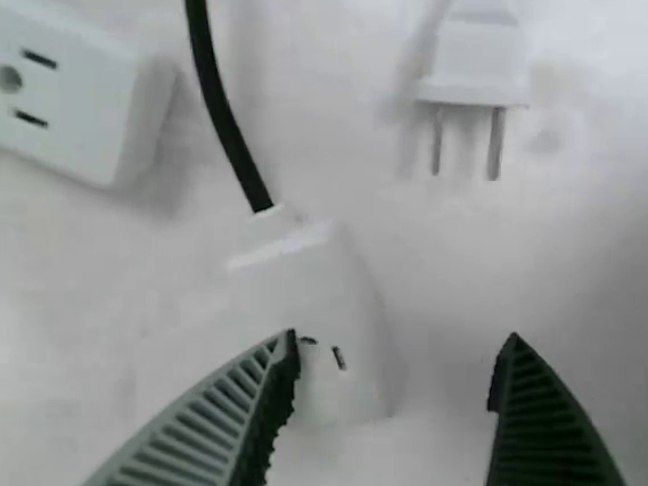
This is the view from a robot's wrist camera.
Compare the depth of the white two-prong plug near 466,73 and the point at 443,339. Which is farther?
The point at 443,339 is more distant.
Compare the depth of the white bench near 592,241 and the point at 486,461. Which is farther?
The point at 486,461 is more distant.
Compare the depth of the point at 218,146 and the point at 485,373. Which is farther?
The point at 485,373 is more distant.
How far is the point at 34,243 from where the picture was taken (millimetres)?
Somewhere near 124 millimetres.
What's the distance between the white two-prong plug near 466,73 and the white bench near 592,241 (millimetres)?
Roughly 51 millimetres in a straight line.
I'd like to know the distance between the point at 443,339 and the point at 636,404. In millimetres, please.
It's about 59 millimetres.
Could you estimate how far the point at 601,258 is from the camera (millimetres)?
It's 125 millimetres away.
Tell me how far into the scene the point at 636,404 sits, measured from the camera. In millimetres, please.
Depth: 142 millimetres.
